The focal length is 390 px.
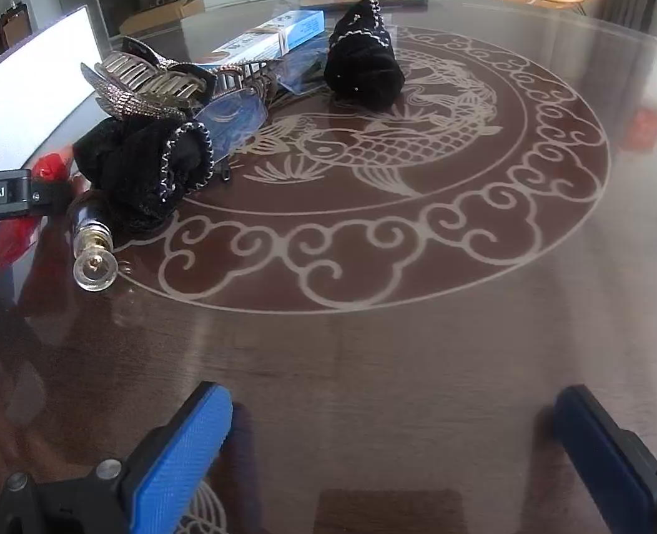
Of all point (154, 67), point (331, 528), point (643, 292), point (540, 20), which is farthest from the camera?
point (540, 20)

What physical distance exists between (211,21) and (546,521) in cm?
59.9

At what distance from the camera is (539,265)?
0.136m

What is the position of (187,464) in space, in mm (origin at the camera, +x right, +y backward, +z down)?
(-38, -84, 49)

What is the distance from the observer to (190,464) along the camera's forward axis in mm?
86

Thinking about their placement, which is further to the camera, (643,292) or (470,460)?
(643,292)

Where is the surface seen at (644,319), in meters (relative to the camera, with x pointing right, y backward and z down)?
(0.123, -0.113, 0.021)

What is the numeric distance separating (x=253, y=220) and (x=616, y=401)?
0.163 meters

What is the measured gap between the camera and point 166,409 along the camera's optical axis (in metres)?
0.121

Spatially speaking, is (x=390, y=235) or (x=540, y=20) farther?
(x=540, y=20)

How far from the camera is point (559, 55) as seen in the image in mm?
277

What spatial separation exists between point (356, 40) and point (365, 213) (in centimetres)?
11.8

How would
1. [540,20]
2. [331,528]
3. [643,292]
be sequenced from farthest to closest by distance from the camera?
[540,20]
[643,292]
[331,528]

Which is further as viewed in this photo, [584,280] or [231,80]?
[231,80]

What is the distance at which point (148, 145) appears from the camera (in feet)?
0.471

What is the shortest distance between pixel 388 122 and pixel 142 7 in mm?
3559

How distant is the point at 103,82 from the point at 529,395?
0.261 meters

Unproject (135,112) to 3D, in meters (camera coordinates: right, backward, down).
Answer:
(-0.109, -0.181, -0.084)

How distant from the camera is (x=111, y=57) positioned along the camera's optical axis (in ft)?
0.617

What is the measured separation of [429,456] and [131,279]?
0.142m

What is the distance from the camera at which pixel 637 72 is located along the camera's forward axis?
0.856 ft

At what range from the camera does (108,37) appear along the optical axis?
2651 mm

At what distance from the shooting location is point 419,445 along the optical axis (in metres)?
0.103
